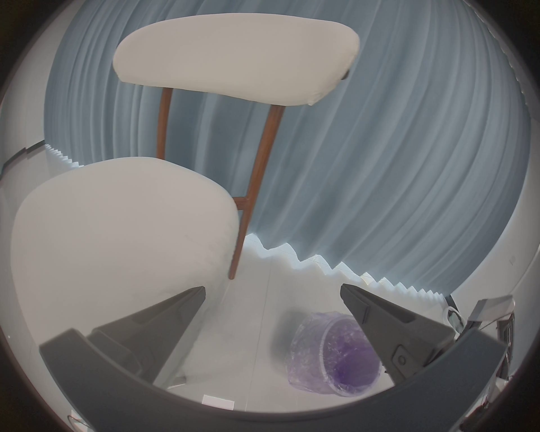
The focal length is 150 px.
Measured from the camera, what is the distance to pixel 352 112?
0.400 meters

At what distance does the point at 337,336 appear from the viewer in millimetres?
298

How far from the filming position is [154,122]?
391mm

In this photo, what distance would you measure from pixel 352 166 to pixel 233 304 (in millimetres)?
689

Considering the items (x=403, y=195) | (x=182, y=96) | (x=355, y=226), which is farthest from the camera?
(x=355, y=226)

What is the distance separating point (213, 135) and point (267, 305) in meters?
0.675

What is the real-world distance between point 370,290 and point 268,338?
0.797 m

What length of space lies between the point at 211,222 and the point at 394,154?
2.195 feet

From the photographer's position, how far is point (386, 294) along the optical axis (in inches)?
32.10

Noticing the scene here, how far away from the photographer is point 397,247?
0.627 meters

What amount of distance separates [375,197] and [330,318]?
0.499 metres

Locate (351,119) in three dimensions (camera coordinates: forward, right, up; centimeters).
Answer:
(41.5, 28.9, 34.4)

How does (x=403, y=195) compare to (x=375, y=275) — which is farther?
(x=375, y=275)

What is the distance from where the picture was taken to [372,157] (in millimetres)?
424

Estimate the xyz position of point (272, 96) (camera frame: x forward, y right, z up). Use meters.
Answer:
(0.185, 0.004, 0.186)

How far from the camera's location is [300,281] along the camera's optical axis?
71.2 cm

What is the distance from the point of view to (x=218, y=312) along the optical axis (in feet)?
1.517

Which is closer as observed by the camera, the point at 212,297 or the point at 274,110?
the point at 212,297

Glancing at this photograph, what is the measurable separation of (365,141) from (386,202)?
0.270m

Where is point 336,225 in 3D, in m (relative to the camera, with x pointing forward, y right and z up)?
(0.663, 0.320, -0.041)

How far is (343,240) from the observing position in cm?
69.0

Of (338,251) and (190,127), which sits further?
(338,251)

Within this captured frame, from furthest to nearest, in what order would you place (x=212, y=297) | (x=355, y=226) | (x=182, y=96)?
(x=355, y=226)
(x=182, y=96)
(x=212, y=297)
